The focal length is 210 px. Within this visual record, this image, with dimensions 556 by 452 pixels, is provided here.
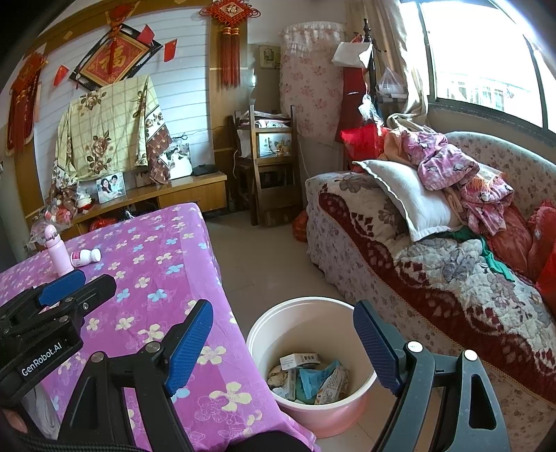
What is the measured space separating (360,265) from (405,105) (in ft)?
3.99

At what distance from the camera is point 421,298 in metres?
0.48

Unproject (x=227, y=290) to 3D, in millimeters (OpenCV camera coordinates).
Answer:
(-265, 219, 1056)

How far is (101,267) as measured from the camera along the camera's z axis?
0.46 m

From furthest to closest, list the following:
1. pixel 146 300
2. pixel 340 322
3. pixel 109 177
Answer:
pixel 109 177 → pixel 340 322 → pixel 146 300

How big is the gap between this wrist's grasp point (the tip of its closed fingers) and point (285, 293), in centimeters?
91.3

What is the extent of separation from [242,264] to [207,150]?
1.11 meters

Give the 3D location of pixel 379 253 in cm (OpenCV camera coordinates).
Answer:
(31.2, 2.0, 61.8)

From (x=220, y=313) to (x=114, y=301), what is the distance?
257 mm

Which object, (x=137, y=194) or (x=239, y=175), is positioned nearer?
(x=137, y=194)

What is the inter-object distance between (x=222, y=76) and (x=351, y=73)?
1064 millimetres

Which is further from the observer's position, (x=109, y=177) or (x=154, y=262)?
(x=109, y=177)

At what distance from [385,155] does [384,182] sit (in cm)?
30.5

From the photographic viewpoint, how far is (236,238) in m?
1.51

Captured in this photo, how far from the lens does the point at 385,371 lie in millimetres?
69

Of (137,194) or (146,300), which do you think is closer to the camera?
(146,300)

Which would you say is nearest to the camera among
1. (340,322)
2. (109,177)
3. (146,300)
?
(146,300)

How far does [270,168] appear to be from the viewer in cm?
151.6

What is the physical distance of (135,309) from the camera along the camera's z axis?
0.34 meters

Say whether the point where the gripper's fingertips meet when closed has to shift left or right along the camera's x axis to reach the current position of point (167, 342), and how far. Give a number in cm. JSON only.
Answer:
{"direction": "left", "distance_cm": 4.8}

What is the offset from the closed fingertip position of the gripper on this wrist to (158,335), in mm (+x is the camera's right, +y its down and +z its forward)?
(-201, 109, 163)

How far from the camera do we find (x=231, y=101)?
1.52 m

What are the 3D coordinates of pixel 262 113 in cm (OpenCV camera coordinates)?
(-12.6, -98.7, 137.0)

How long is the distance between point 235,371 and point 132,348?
0.18 meters

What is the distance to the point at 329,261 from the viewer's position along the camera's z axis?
98.7 cm

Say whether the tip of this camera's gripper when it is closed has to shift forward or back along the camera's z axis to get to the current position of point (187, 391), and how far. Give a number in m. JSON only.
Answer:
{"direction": "forward", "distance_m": 0.086}

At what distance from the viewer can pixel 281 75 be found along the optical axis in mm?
1408
